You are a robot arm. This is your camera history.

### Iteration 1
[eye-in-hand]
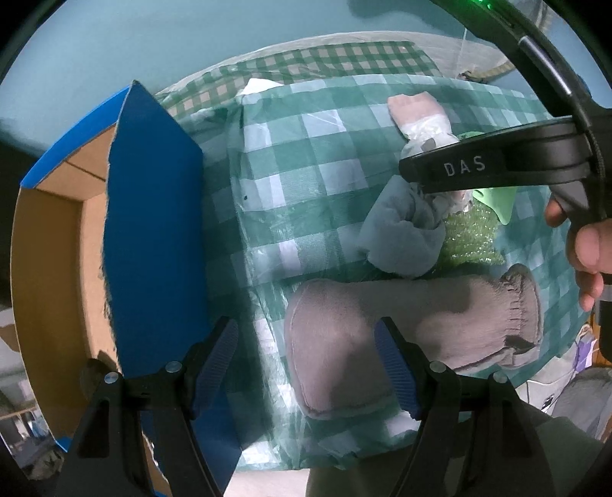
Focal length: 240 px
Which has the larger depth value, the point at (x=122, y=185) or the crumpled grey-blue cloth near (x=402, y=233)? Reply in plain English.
The farther one is the crumpled grey-blue cloth near (x=402, y=233).
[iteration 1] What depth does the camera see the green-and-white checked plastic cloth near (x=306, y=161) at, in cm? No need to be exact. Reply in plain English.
19cm from the camera.
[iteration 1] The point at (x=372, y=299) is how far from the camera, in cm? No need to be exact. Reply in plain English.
Maybe 15cm.

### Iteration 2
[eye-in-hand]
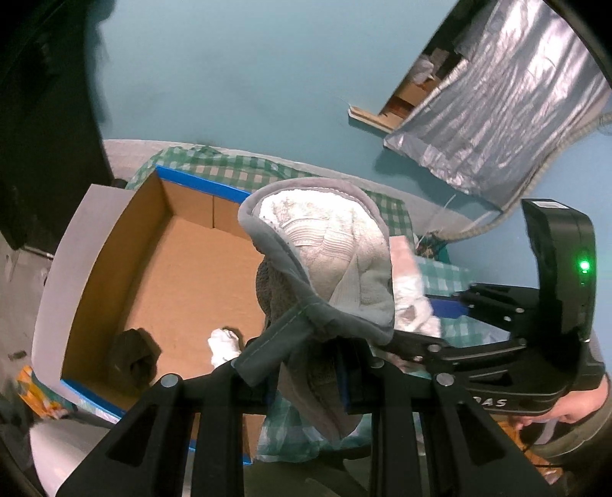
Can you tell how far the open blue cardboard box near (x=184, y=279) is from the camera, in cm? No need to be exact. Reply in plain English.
Approximately 32cm.
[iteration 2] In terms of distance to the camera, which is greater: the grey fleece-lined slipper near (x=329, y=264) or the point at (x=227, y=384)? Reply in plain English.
the grey fleece-lined slipper near (x=329, y=264)
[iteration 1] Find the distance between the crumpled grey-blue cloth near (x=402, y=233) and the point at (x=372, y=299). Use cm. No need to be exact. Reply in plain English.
Approximately 5cm.

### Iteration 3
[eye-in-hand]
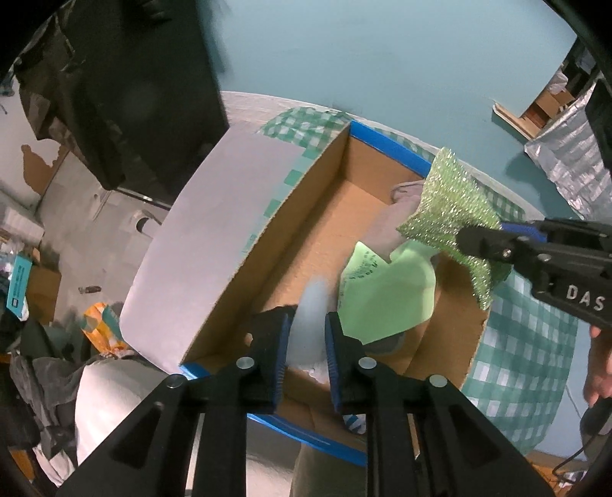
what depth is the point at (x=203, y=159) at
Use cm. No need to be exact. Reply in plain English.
Close to 93cm.
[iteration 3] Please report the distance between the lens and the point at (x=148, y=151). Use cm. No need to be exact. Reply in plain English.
Somewhere near 58cm.
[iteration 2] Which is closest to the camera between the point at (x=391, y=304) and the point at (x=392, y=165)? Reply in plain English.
It's the point at (x=391, y=304).
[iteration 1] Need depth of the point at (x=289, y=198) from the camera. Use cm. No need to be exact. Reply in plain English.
That's 19cm.
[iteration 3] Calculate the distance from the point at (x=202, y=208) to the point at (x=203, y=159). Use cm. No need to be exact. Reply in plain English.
I'd say 79cm.
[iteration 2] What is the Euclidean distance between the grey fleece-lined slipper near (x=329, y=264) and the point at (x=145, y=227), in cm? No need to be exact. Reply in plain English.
Close to 31cm.
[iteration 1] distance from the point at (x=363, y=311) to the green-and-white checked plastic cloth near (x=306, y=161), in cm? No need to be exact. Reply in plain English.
roughly 13cm
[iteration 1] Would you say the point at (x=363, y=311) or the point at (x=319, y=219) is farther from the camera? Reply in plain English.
The point at (x=319, y=219) is further.
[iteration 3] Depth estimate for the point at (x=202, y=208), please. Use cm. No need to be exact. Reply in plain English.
That's 31cm.
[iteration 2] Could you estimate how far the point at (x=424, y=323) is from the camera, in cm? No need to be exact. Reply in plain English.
That's 15cm.
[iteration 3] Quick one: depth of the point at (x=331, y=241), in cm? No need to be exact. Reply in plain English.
Maybe 31cm.
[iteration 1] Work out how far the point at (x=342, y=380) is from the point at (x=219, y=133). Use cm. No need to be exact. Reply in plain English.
The distance is about 24cm.
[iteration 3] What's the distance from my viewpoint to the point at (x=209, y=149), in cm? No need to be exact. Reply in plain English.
I'd say 94cm.
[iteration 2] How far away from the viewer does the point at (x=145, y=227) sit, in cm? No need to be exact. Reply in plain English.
Approximately 29cm.
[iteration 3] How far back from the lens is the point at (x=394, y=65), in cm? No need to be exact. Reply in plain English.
I'd estimate 49cm.
